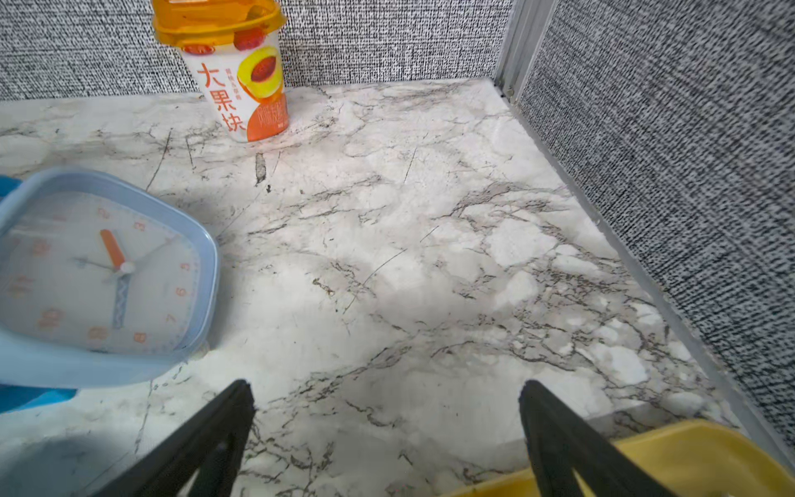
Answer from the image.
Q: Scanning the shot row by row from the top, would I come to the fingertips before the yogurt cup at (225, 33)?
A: no
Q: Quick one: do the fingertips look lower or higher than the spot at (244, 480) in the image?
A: higher
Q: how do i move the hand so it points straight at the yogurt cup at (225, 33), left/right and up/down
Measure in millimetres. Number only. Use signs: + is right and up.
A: [-126, 126]
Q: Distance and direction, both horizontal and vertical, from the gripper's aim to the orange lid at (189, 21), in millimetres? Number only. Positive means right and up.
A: [-147, 132]
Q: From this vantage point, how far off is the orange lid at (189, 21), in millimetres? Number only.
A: 201
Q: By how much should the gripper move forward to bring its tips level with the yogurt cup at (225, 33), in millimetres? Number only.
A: 190
